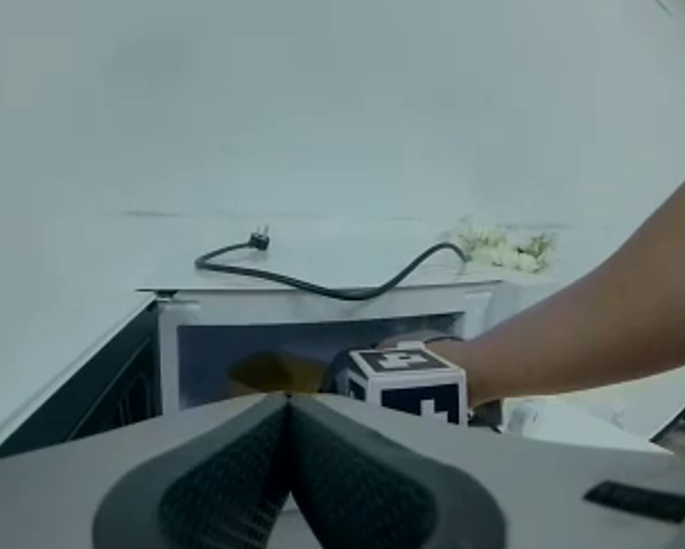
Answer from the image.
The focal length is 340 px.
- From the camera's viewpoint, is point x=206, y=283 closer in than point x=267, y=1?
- Yes.
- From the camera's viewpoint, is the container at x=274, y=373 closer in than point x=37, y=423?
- No.
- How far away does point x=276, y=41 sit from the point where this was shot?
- 21.7 inches.
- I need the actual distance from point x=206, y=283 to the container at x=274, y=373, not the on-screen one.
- 12.3 inches.
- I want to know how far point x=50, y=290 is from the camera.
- 19.2 inches.
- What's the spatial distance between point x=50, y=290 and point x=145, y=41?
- 19.5 inches.
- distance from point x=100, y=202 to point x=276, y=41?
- 17.8 inches.
